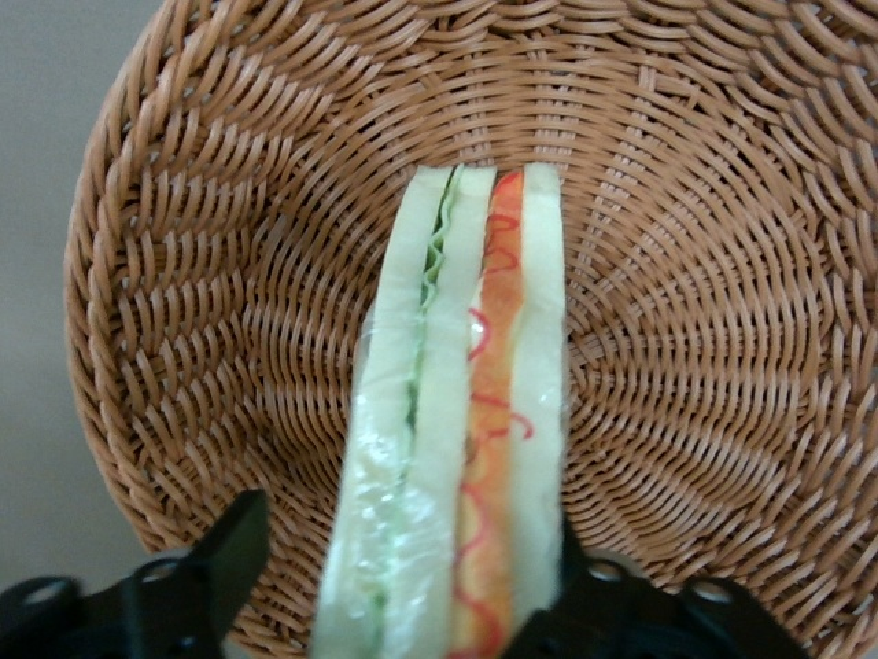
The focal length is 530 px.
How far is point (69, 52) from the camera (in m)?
0.20
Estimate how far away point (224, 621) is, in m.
0.12
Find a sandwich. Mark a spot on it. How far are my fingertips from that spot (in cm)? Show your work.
Where the fingertips would meet: at (403, 507), depth ≈ 16.3 cm
Sandwich: at (458, 453), depth ≈ 11.4 cm
Forward = object depth - fingertip depth = 11.4 - 16.3 = -4.9 cm
Right of the fingertips ≈ 1.6 cm
Down from the fingertips ≈ -2.7 cm
Distance = √(forward² + right² + down²) = √((-4.9)² + 1.6² + (-2.7)²) = 5.8 cm
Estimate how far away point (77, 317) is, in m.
0.16
